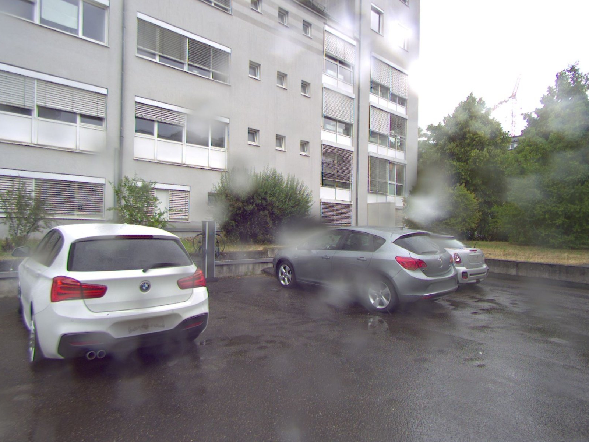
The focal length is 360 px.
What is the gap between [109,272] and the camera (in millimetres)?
3345

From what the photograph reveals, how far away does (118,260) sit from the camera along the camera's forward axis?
363 cm

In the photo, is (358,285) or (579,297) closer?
(358,285)

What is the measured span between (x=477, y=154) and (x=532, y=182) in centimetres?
1517

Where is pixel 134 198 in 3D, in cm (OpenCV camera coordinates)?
(-519, -70, 1156)

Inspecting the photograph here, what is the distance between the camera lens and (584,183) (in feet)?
50.9

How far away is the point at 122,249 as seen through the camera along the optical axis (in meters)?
3.81

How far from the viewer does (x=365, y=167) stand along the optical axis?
2316 cm

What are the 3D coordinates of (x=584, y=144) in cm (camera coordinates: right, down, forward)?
(1390, -354, 1815)

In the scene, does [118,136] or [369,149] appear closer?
[118,136]

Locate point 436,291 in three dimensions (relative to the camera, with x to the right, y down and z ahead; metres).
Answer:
(2.49, 1.19, 6.48)

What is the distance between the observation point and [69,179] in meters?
12.1

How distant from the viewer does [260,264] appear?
10.6 m

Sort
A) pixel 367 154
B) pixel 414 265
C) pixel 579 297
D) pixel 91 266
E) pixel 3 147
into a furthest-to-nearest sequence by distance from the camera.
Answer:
pixel 367 154 → pixel 3 147 → pixel 579 297 → pixel 414 265 → pixel 91 266

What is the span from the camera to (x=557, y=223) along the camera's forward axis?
16544mm

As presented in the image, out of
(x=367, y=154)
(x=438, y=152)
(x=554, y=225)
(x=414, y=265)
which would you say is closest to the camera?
(x=414, y=265)

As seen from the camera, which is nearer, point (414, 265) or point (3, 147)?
point (414, 265)

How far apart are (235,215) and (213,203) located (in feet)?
2.66

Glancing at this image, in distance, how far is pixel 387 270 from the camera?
21.0 feet

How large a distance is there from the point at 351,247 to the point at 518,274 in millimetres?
5560

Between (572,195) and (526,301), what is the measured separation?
350 inches

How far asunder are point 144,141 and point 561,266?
13.8m

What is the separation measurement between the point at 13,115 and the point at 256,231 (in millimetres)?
8427
